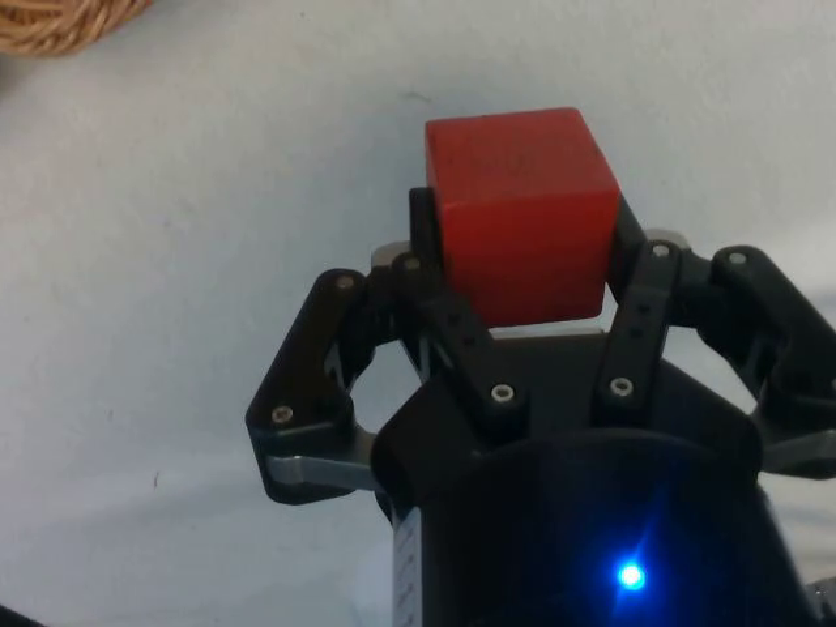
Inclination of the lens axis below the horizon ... 48°
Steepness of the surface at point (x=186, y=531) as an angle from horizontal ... 0°
